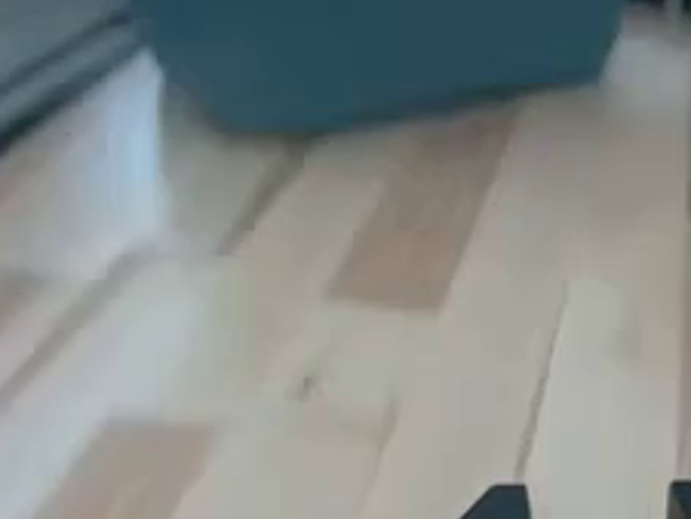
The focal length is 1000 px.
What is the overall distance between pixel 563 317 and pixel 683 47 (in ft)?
1.01

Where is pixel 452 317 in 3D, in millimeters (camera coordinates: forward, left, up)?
(363, -40, -21)

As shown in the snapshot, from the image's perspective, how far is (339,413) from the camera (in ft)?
1.05

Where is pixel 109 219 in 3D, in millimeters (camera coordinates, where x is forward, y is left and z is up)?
(447, 98, 16)

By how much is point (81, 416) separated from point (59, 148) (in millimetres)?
216

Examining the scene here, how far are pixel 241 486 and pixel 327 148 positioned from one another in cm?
23.6

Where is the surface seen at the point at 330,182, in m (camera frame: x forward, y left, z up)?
(0.465, 0.005, 0.034)

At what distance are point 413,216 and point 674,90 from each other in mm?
200

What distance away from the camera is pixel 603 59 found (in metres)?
0.55

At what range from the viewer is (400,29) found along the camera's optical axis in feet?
1.70

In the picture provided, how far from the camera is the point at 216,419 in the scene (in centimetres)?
32.4

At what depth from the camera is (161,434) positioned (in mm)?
319

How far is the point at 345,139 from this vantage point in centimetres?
50.5

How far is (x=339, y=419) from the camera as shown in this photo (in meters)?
0.32

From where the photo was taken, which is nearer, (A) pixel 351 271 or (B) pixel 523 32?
(A) pixel 351 271

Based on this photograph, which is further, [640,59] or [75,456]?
[640,59]

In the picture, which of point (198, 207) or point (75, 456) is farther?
point (198, 207)

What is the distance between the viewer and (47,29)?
26.43 inches

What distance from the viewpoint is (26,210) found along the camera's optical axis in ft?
1.51

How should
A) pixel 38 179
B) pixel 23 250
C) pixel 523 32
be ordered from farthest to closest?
1. pixel 523 32
2. pixel 38 179
3. pixel 23 250

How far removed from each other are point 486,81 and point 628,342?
0.785ft

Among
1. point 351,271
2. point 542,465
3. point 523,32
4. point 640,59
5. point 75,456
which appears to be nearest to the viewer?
point 542,465

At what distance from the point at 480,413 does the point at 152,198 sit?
20.8 centimetres
